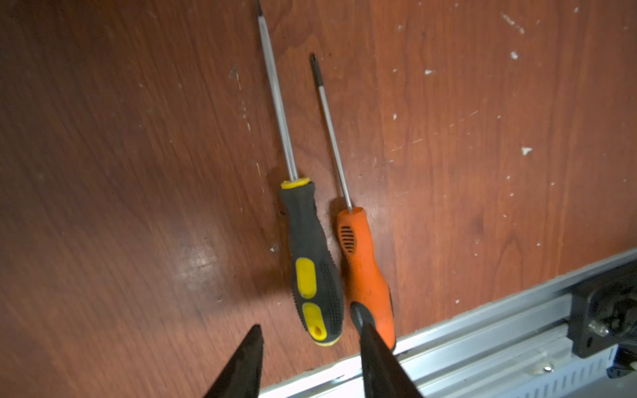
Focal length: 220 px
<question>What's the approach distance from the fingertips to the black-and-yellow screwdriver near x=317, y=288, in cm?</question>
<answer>2.0</answer>
